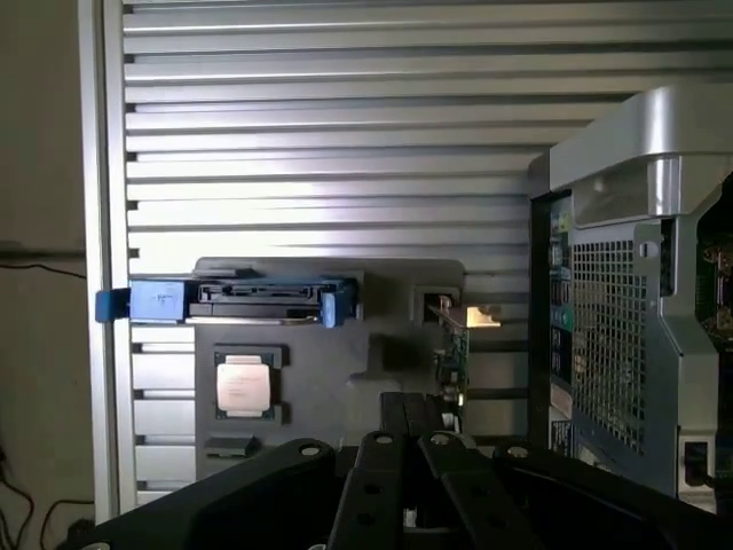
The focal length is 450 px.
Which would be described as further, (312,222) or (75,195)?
(75,195)

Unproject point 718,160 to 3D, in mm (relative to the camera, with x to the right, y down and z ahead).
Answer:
(155, -52, 196)

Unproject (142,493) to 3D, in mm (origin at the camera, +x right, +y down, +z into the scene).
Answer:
(-192, 184, 385)

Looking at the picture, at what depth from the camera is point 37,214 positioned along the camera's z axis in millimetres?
1236

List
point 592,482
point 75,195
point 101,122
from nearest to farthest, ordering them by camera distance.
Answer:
point 592,482
point 101,122
point 75,195

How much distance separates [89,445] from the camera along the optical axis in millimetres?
1257

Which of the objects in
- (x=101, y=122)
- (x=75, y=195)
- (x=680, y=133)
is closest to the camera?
(x=680, y=133)

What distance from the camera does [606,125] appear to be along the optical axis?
22.9 cm

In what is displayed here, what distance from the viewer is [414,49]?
0.360 metres

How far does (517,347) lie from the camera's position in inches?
14.55

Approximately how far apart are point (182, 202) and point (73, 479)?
128.2 centimetres

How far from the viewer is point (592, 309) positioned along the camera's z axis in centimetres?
27.9

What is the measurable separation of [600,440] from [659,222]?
13.8 centimetres

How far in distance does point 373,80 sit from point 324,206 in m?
0.109

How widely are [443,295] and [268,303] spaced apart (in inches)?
5.85

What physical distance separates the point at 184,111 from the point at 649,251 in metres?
0.348

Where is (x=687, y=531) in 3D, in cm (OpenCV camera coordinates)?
(5.5, 4.3, 7.6)

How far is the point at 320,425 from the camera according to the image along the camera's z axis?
36.8cm

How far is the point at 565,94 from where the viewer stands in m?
0.357

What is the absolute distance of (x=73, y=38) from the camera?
1201 millimetres

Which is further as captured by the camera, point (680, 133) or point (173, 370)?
point (173, 370)

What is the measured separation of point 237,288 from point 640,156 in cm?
19.7
